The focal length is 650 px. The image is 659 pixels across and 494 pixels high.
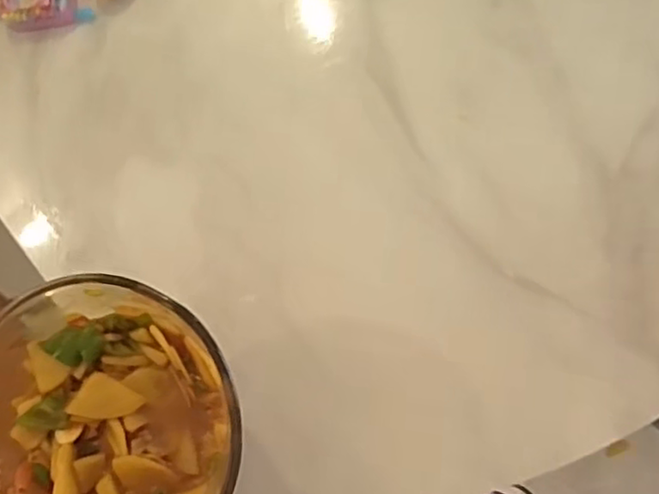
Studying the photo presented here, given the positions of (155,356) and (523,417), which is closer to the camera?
(155,356)

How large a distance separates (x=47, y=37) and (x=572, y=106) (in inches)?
19.15

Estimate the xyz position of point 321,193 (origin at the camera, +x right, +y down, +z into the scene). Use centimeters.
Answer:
(-1.0, -4.7, 58.7)

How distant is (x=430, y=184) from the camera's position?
1.893 ft

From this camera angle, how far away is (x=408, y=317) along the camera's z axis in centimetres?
57.5

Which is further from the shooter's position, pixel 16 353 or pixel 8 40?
pixel 8 40

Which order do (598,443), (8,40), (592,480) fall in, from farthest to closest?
(592,480) → (8,40) → (598,443)

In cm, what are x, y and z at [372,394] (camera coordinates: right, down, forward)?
(3.3, 12.6, 57.2)

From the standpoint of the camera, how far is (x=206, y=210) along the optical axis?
585 millimetres

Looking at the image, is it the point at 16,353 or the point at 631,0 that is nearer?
the point at 16,353

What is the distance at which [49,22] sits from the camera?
0.604 metres

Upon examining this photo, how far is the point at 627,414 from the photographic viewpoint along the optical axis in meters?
0.541

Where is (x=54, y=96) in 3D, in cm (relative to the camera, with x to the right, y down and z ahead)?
(-27.1, -14.8, 61.0)

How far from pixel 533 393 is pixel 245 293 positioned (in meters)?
0.251

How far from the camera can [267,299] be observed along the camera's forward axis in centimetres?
58.0

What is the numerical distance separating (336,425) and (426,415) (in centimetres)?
7.6

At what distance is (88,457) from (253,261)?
0.730 feet

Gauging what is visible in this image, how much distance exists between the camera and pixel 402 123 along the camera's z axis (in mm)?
580

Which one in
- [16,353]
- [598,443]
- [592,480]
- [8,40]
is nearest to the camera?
[16,353]

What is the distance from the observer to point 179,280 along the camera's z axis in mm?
574

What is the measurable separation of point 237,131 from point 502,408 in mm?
327

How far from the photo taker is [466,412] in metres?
0.567
